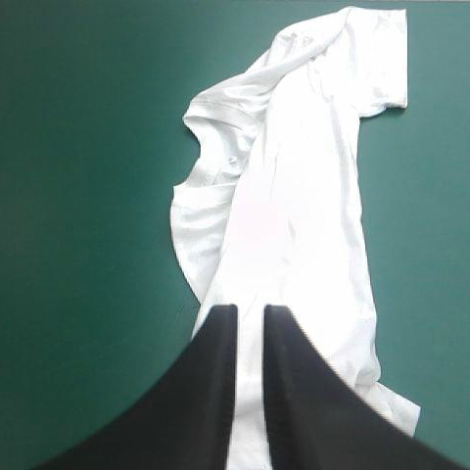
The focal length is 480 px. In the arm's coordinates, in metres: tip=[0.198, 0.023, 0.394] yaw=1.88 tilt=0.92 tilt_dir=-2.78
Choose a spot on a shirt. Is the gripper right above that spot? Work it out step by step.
Shirt: at (305, 196)
Going straight down, the gripper lands at: (267, 459)
Error right in the picture: about 0.042 m
Error up in the picture: about 0.246 m
Picture right, in the arm's axes = (cos(yaw), sin(yaw)) = (cos(1.88), sin(1.88)) = (-0.304, 0.953)
Picture up, in the arm's axes = (-sin(yaw), cos(yaw)) = (-0.953, -0.304)
Move = error right * picture right + error up * picture up = 0.042 * (-0.304, 0.953) + 0.246 * (-0.953, -0.304) = (-0.247, -0.035) m
Target = tip + move = (0.198, 0.023) + (-0.247, -0.035) = (-0.049, -0.012) m
Distance to move = sqrt((-0.247)^2 + (-0.035)^2) = 0.249 m
Lined up (within 0.02 m)? 0.249 >= 0.02, so no
